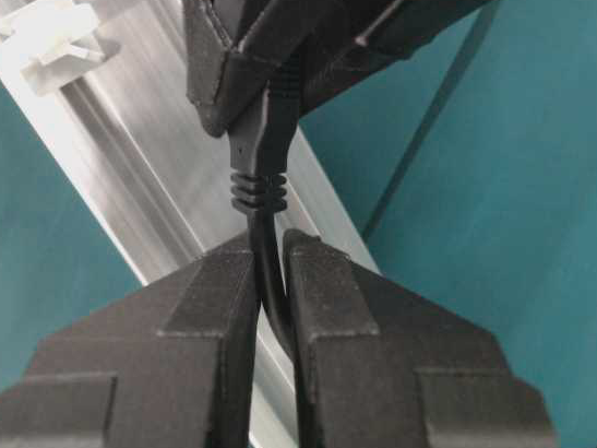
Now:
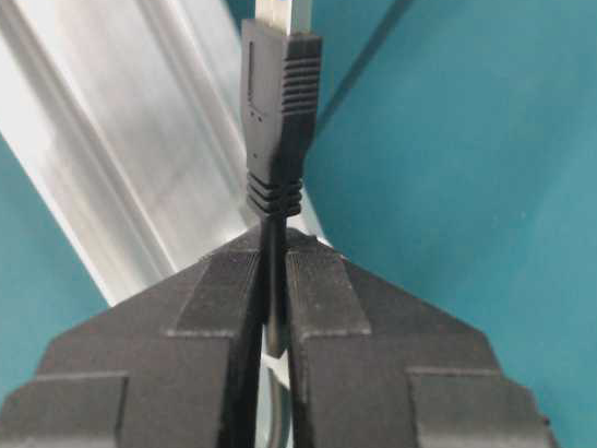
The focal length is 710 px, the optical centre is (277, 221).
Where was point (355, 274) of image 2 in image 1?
on the gripper
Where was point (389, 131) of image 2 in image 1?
[443, 196]
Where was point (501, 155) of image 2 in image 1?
[553, 204]
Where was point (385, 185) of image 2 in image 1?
[447, 245]
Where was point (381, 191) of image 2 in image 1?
[444, 251]
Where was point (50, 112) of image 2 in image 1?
[146, 217]
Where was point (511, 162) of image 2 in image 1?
[564, 209]
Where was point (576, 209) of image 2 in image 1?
out of view
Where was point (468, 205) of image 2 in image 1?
[529, 255]
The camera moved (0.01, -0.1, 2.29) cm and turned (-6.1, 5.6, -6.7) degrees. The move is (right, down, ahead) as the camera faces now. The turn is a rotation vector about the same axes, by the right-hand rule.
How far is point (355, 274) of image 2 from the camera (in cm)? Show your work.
Same point in image 1: it moves with the camera, so can't triangulate
Estimated depth ≈ 11.5 cm
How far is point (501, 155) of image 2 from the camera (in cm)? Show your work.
Same point in image 1: (553, 204)
Lens distortion: small
Without the rotation = (553, 204) rotated by (6.1, -5.6, 6.7) degrees = (482, 157)
Disparity in x = 482 − 501 = -19 px
Pixels from centre = 482 − 277 = 205 px
Depth = (focal length × move right − pixels from centre × move ahead) / disparity = (710 × 0.01 − 205 × 2.29) / (-19) = (7.1 − 469.45) / (-19) = -462.35 / (-19) = 24.3 cm
